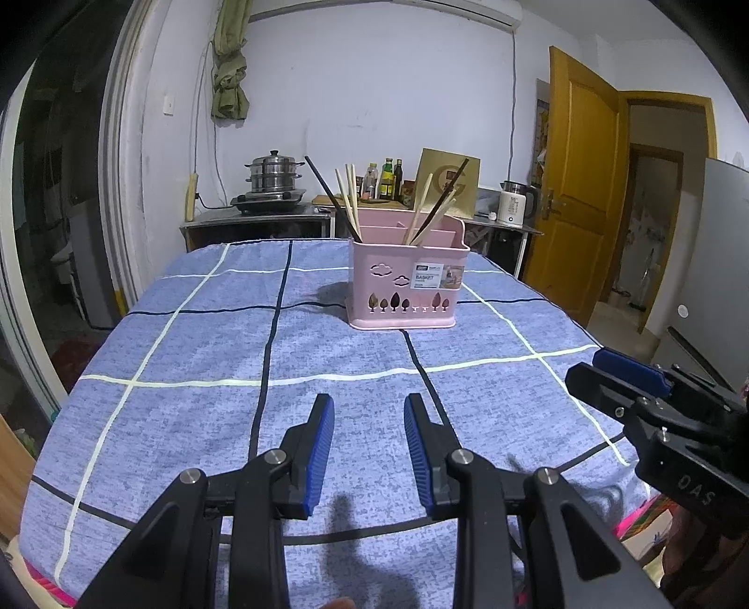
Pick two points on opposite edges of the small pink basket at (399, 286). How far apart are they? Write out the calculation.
Actual span ≈ 14.3 cm
Opposite edges: (349, 267), (462, 274)
Span in the image = √((462 - 349)² + (274 - 267)²) = 113 px
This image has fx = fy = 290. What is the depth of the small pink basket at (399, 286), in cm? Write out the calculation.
Distance from the camera = focal length · actual span / span in the image = 290 · 14.3 / 113 = 36.7 cm
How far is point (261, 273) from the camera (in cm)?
50.4
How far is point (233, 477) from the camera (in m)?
0.068
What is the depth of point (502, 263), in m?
1.648
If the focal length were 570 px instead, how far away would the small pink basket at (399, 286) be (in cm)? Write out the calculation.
Distance from the camera = focal length · actual span / span in the image = 570 · 14.3 / 113 = 72.1 cm
